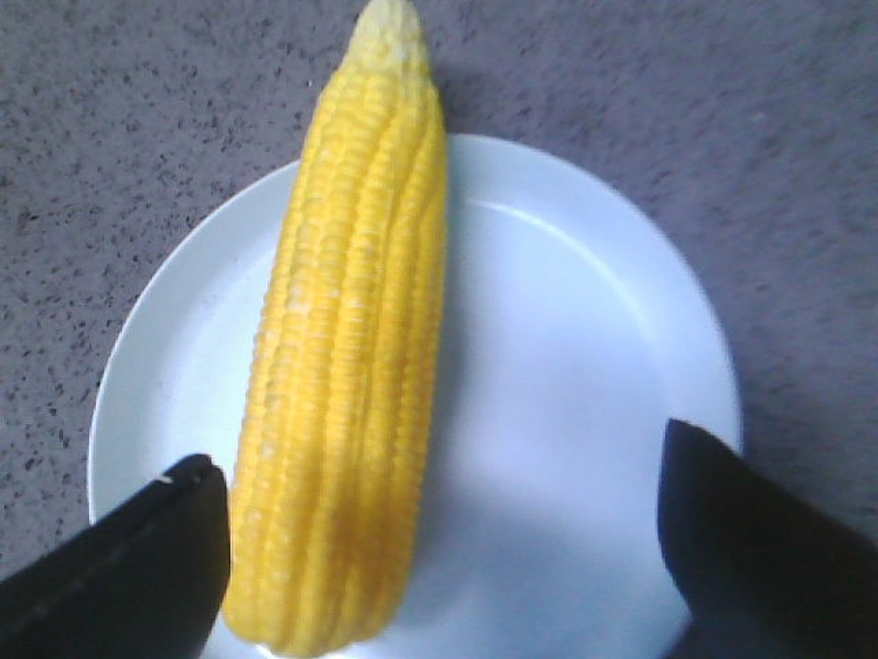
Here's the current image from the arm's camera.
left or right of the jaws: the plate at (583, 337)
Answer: right
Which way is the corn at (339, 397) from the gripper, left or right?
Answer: left
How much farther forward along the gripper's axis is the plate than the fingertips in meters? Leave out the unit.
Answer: 0.096
